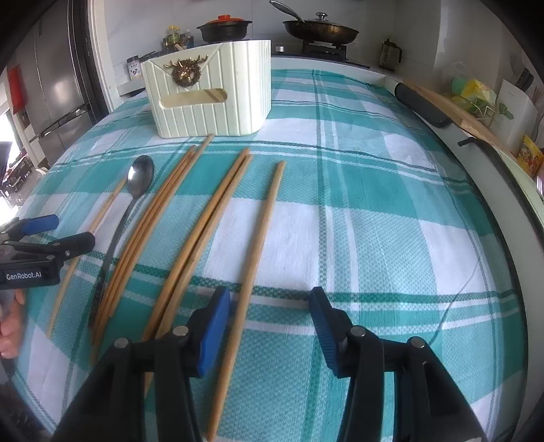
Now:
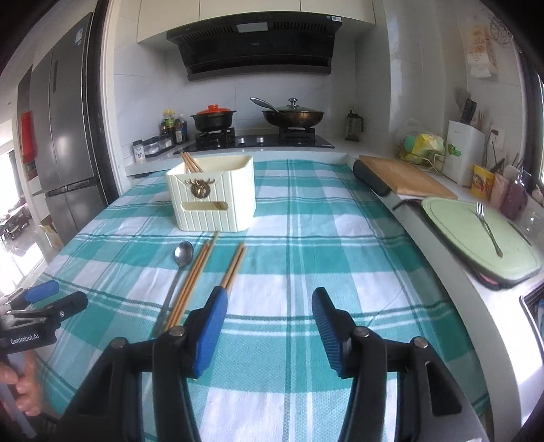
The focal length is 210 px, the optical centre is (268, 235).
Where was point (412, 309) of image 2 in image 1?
[488, 297]
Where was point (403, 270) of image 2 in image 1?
[475, 232]
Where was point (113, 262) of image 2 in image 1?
[71, 192]
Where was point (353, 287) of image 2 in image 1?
[424, 246]
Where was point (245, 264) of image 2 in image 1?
[247, 182]
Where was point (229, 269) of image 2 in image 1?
[219, 189]
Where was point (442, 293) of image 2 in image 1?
[512, 278]
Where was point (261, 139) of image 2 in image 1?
[280, 48]
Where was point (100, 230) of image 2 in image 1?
[73, 155]
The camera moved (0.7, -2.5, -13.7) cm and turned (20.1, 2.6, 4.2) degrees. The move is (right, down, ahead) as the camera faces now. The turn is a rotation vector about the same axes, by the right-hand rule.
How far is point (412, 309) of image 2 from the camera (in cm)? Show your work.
Match in image 1: (488, 297)
Lens distortion: too large to triangulate
Depth ≈ 22.7 cm
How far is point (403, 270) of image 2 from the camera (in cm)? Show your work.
Match in image 1: (475, 232)
Lens distortion: too large to triangulate
Depth ≈ 29.0 cm
